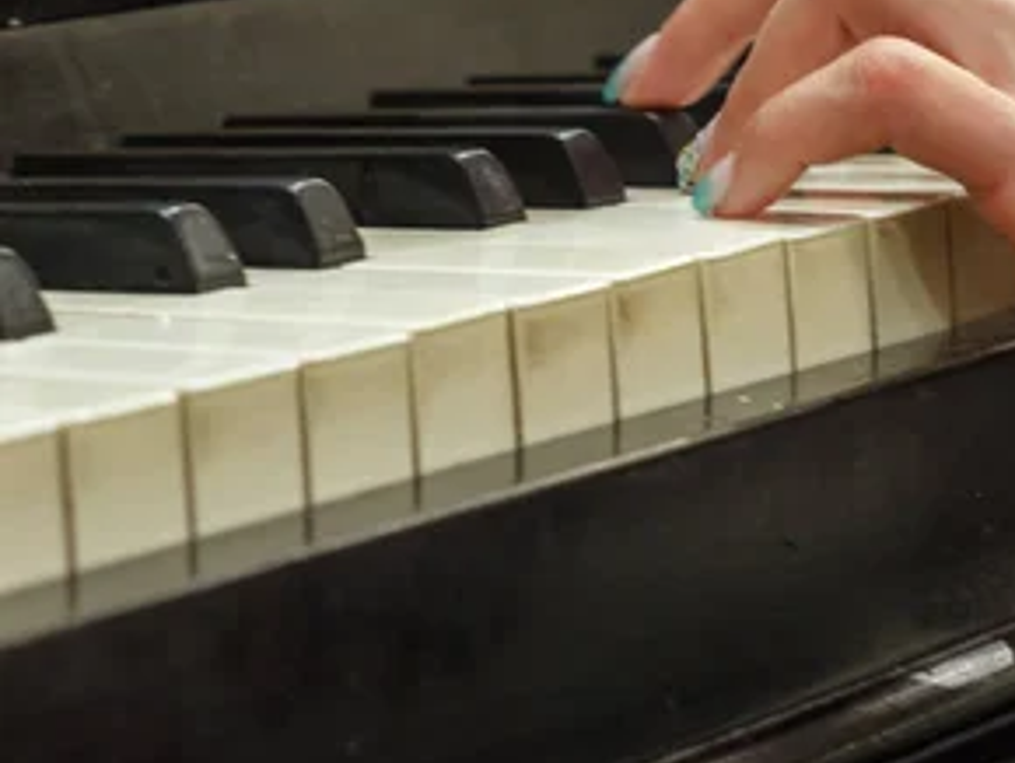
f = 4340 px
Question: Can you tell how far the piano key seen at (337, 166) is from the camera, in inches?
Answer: Approximately 27.5 inches

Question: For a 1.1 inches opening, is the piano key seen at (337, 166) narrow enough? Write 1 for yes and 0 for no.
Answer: 1

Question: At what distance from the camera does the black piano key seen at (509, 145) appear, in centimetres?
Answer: Approximately 71.7 centimetres

